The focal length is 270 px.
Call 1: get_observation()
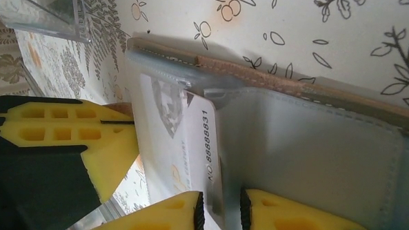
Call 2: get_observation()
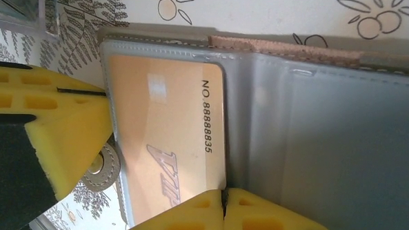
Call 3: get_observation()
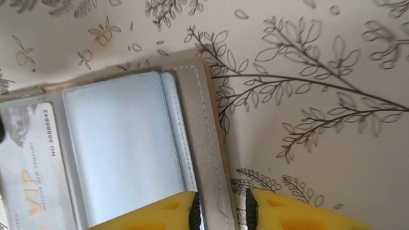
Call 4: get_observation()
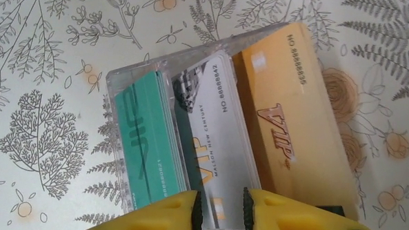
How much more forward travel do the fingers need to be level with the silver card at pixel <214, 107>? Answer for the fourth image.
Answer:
Along the tool axis, the silver card at pixel <214, 107> sits beyond the tool tip by 5.6 centimetres.
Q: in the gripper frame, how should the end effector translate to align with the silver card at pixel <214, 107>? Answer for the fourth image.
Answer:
Aiming the tool tip at the silver card at pixel <214, 107> without moving forward requires 0.4 centimetres left and 0.9 centimetres up.
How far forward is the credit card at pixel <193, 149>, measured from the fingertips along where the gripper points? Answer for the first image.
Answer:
Only counting the approach direction, the credit card at pixel <193, 149> is forward of the fingertip plane by 0.9 centimetres.
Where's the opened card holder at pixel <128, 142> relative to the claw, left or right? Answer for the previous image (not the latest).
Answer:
The lateral correction needed for the opened card holder at pixel <128, 142> is to the left.
